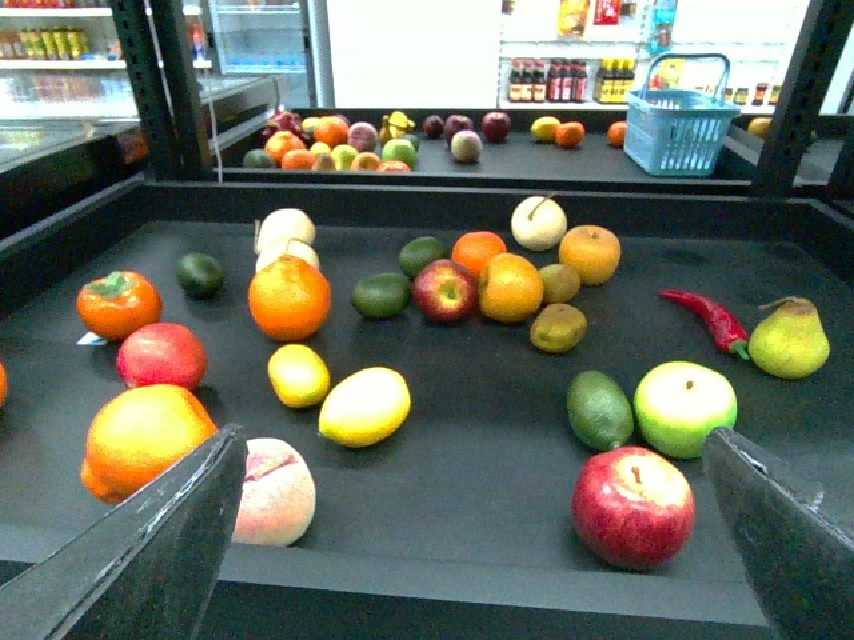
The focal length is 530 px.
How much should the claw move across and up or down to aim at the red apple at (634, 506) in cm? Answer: right by 13.2 centimeters / down by 21.4 centimeters
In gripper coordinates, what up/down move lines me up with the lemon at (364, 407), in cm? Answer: down by 23.9 centimeters
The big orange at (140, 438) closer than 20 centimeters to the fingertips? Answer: no
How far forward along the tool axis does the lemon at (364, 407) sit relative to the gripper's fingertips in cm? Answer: 30.9 centimeters
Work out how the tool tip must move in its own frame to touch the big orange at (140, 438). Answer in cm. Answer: left by 22.2 centimeters / down by 20.0 centimeters / forward by 22.3 centimeters
